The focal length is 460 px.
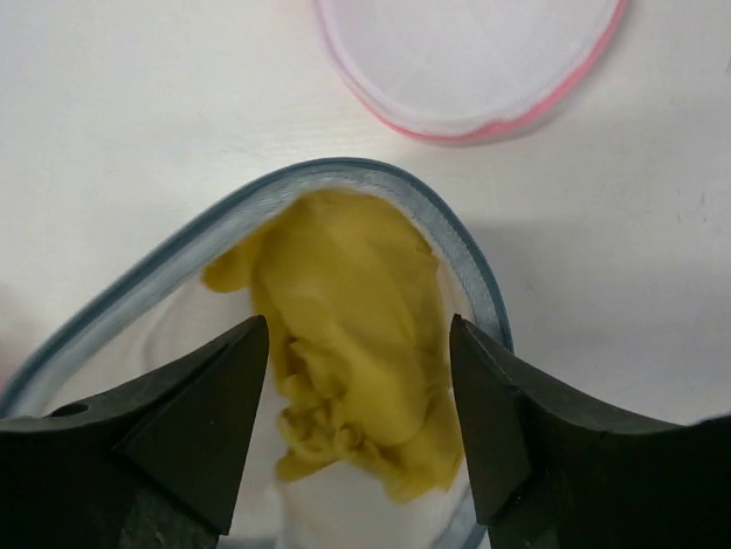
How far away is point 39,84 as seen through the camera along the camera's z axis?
1.075 ft

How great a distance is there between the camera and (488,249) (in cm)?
25.1

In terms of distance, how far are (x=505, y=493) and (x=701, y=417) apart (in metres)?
0.20

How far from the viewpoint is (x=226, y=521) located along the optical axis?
112 millimetres

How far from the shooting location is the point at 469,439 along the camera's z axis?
12.0 cm

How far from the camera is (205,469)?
98mm

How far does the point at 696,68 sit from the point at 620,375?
159mm

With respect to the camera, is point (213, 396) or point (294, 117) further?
point (294, 117)

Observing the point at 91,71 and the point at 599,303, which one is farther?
the point at 91,71

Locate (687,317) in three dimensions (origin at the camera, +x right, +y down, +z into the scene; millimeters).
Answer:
(162, 22, 227)

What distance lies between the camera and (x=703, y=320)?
8.85 inches

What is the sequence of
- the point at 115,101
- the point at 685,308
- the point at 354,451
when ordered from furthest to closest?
the point at 115,101 > the point at 685,308 > the point at 354,451

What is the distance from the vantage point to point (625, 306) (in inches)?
9.20

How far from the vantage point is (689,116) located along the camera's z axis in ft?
0.74

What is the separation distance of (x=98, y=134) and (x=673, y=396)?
15.16 inches

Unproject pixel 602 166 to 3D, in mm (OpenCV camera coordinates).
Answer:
(124, -56, 236)

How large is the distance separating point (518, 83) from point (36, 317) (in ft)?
1.16
